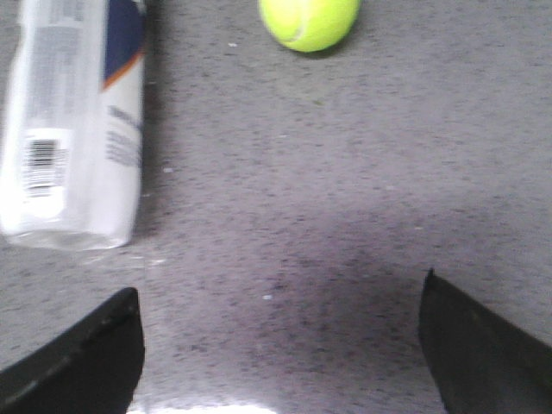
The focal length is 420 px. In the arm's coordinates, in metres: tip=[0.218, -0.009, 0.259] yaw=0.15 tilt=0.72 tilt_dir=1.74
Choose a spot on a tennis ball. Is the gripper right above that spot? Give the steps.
Tennis ball: pixel (304, 25)
Spot straight below the gripper: (290, 338)
Error right in the picture ≈ 0.016 m
Error up in the picture ≈ 0.193 m
Picture right, in the arm's axes = (cos(yaw), sin(yaw)) = (cos(0.15), sin(0.15)) = (0.989, 0.149)
Picture up, in the arm's axes = (-sin(yaw), cos(yaw)) = (-0.149, 0.989)
Move = error right × picture right + error up × picture up = 0.016 × (0.989, 0.149) + 0.193 × (-0.149, 0.989) = (-0.013, 0.193) m
Target = tip + move = (0.218, -0.009) + (-0.013, 0.193) = (0.205, 0.184) m
Length of the move = √((-0.013)² + 0.193²) = 0.193 m
Lined up (within 0.02 m)? 0.193 ≥ 0.02, so no
